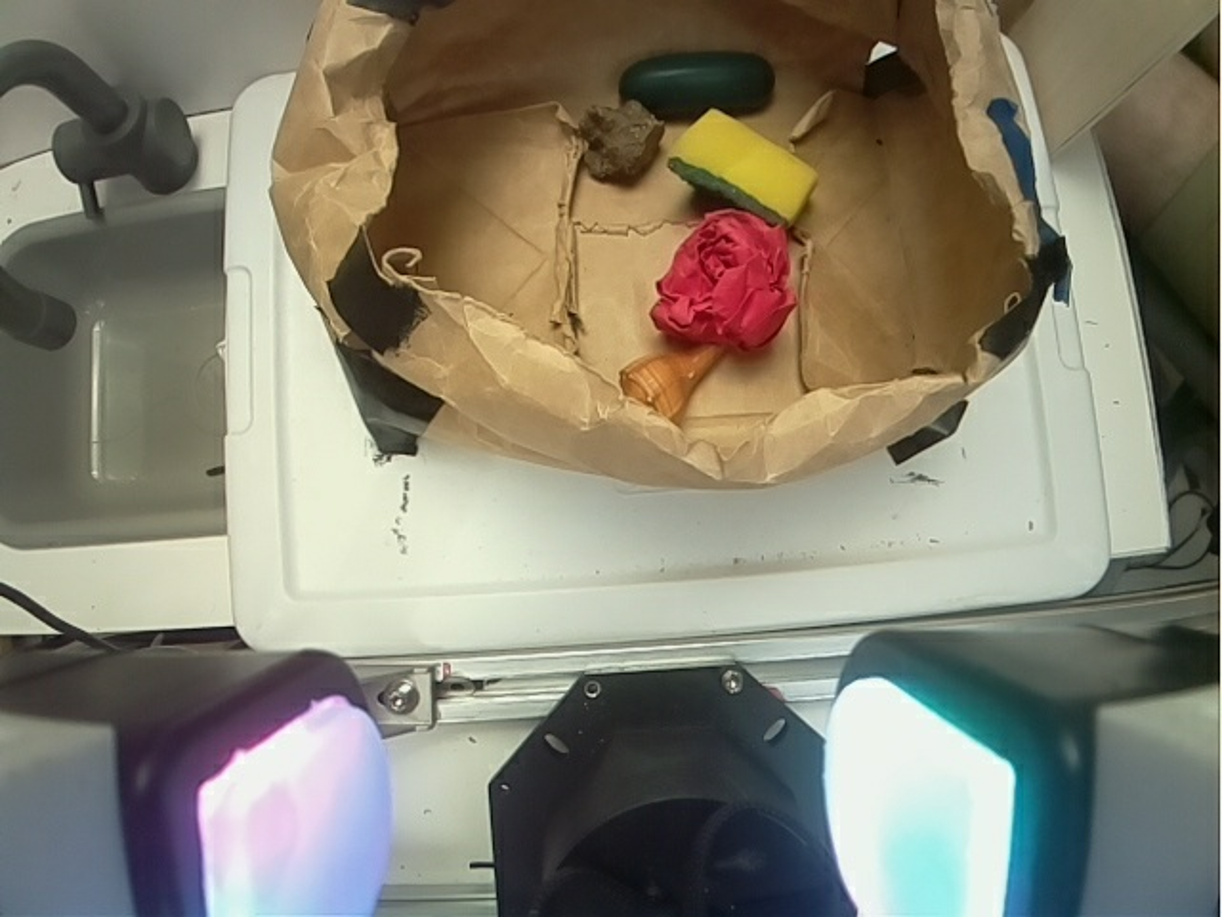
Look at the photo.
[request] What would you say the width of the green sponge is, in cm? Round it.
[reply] Roughly 3 centimeters
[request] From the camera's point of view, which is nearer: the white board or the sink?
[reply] The white board
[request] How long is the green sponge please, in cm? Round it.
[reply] Roughly 6 centimeters
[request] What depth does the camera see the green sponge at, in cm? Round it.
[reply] Roughly 26 centimeters
